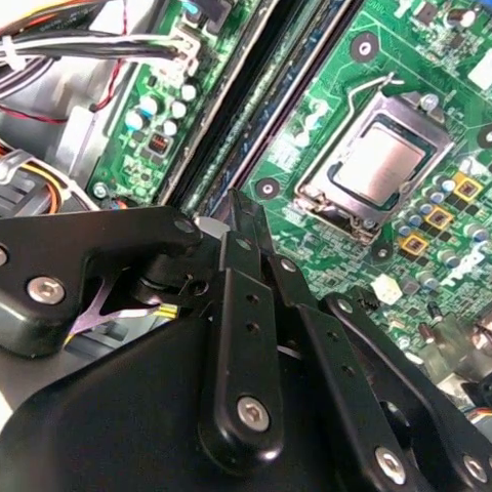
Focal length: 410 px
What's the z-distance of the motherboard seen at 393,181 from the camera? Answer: ~19.5 cm
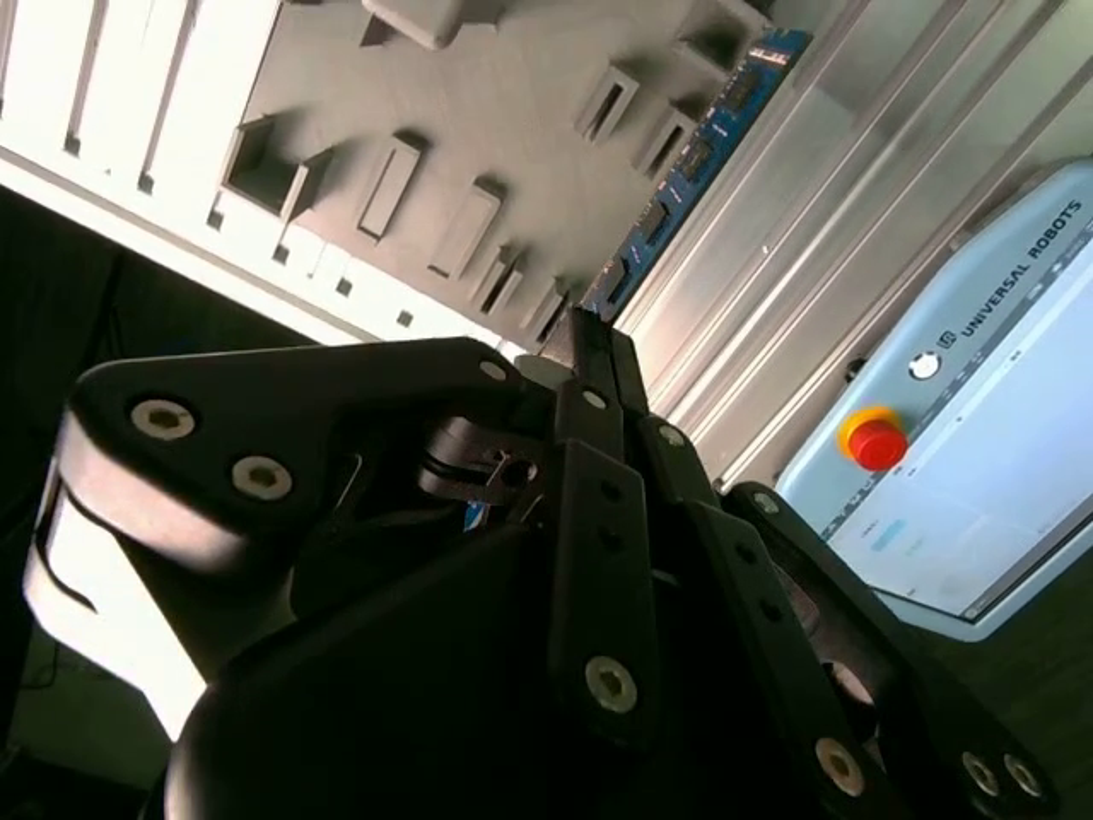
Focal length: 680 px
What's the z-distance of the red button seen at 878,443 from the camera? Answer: ~37.6 cm
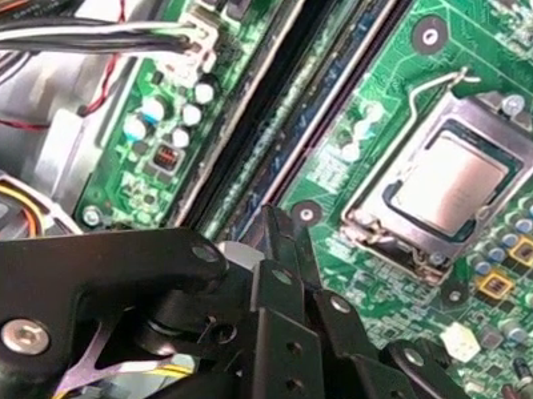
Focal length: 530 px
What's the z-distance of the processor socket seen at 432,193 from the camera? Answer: ~19.7 cm
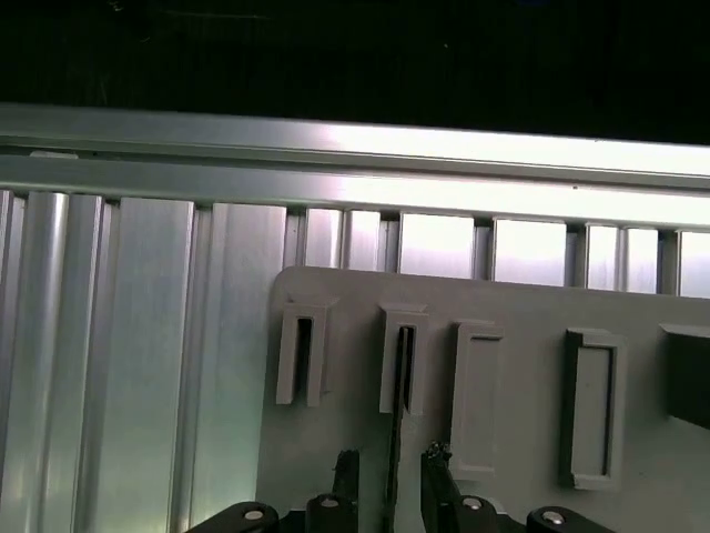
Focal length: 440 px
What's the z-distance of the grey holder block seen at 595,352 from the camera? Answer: ~16.9 cm
